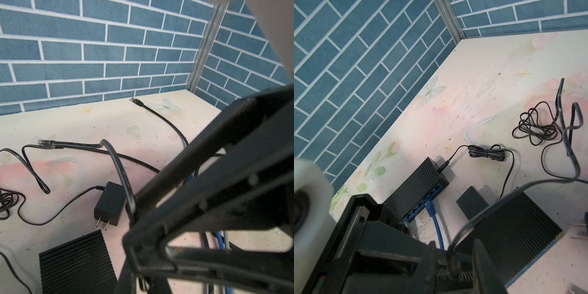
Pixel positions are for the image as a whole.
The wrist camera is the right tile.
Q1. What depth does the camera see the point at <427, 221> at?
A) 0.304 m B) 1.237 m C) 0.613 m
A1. A

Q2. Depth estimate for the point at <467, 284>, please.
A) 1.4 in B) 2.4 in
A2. B

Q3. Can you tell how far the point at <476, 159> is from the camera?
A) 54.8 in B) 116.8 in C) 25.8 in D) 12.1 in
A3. D

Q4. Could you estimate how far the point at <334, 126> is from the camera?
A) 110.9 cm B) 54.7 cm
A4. B

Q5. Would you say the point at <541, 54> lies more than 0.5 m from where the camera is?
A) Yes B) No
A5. B

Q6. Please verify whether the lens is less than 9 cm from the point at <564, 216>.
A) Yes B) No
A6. B

